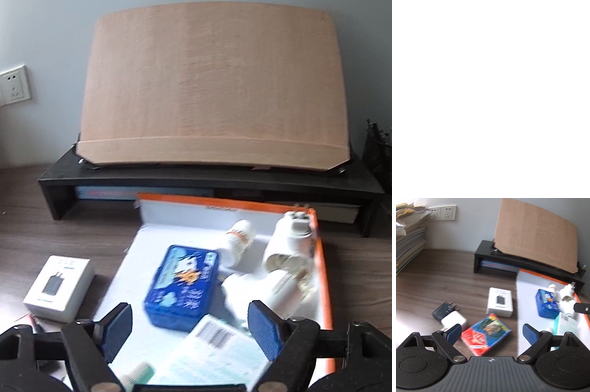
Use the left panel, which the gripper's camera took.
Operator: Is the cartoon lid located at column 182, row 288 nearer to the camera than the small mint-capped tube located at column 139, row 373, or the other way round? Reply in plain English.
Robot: Between the small mint-capped tube located at column 139, row 373 and the cartoon lid located at column 182, row 288, the one that comes first in depth is the small mint-capped tube.
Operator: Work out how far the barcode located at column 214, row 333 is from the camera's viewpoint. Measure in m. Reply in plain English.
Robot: The range from the camera to the barcode located at column 214, row 333 is 0.230 metres.
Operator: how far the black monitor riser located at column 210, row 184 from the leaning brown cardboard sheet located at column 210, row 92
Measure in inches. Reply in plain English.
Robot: The actual distance between the black monitor riser located at column 210, row 184 and the leaning brown cardboard sheet located at column 210, row 92 is close to 5.2 inches.
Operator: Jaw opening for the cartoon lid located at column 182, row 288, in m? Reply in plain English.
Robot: The cartoon lid located at column 182, row 288 is approximately 0.061 metres in width.
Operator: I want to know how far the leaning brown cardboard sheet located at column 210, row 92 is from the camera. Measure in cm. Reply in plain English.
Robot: The leaning brown cardboard sheet located at column 210, row 92 sits 35.4 centimetres from the camera.
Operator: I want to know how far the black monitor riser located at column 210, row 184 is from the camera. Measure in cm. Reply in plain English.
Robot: The distance between the lens and the black monitor riser located at column 210, row 184 is 34.3 centimetres.
